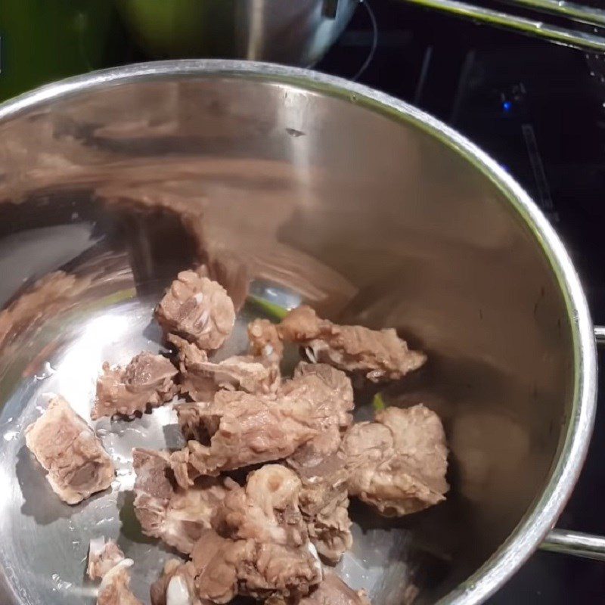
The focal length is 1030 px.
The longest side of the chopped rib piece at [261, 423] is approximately 6.5 cm.
